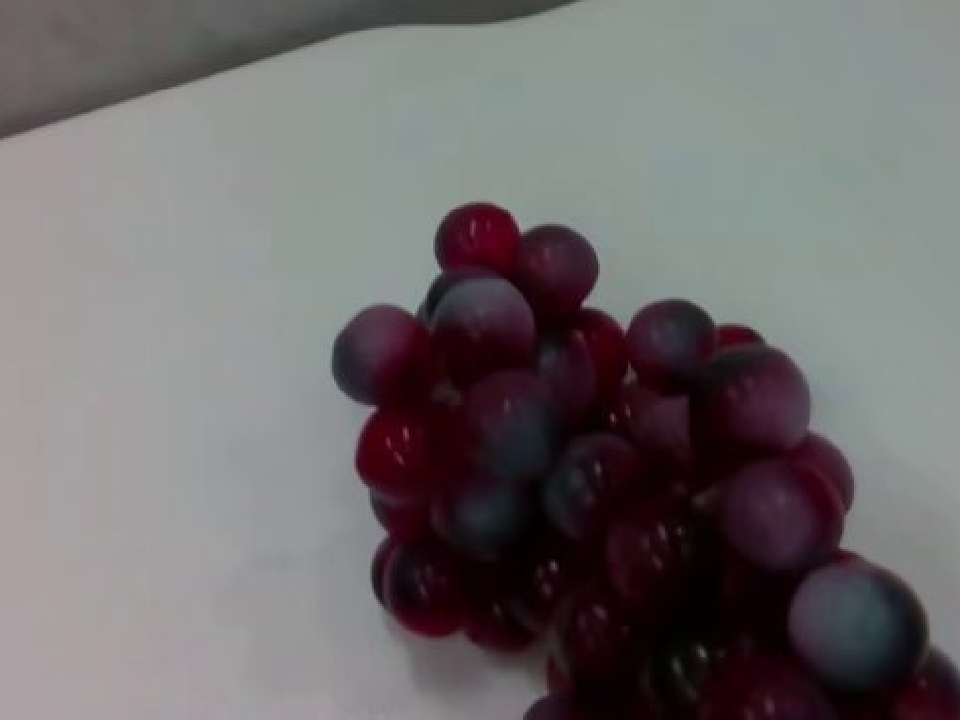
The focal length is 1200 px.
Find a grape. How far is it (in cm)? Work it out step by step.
Position in the image: (602, 494)
Edge pixels: (561, 535), (621, 437)
Size in pixels = √((621 - 561)² + (535 - 437)²) = 115 px
True size ≈ 1.8 cm
Distance from the camera = focal length × true size / size in pixels = 1200 × 1.8 / 115 = 18.8 cm
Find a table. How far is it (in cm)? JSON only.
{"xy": [189, 368], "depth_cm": 28.9}
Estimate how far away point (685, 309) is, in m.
0.223
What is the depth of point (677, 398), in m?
0.210
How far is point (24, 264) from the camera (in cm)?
32.7
